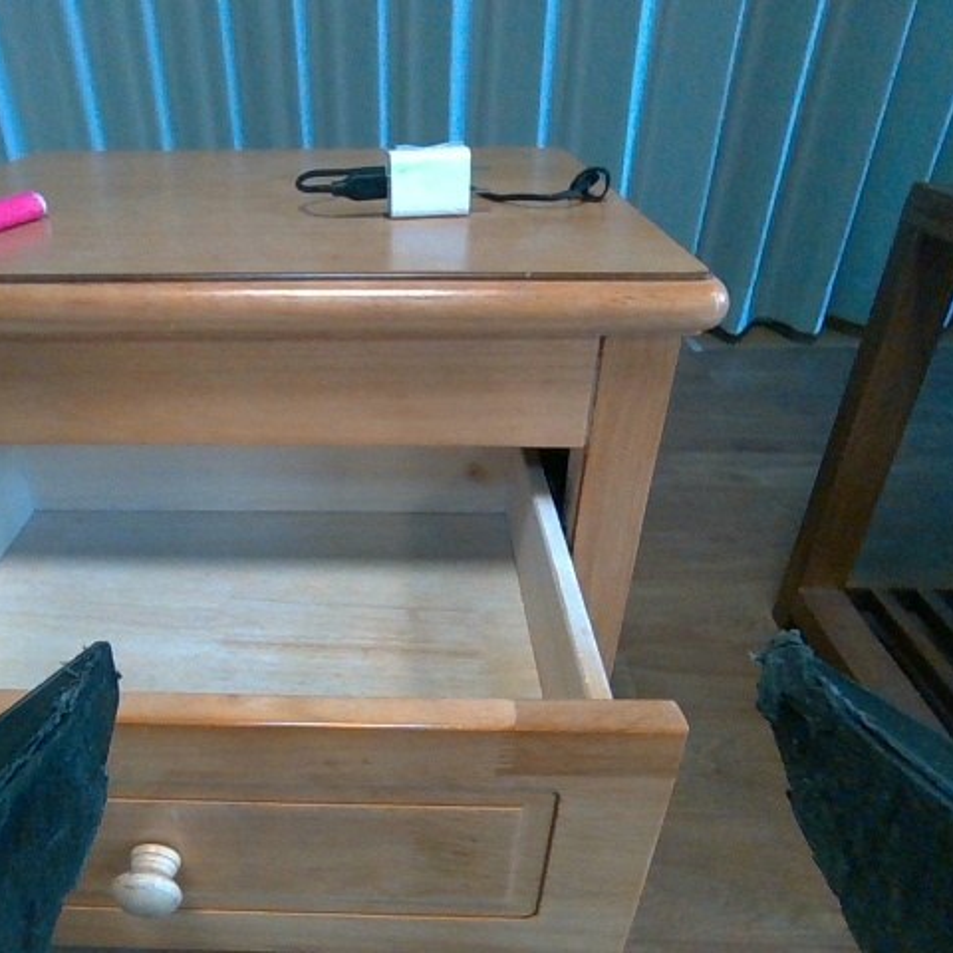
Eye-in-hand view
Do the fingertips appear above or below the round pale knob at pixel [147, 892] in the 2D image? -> above
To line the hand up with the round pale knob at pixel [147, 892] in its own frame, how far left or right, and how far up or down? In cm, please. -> left 8.4 centimetres, down 19.4 centimetres
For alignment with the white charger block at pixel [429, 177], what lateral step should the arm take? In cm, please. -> right 2.8 centimetres
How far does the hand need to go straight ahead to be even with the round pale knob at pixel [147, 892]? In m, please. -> 0.092 metres
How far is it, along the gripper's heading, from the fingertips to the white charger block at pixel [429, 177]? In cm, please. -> 39.7 centimetres
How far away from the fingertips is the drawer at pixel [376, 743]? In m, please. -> 0.172 metres
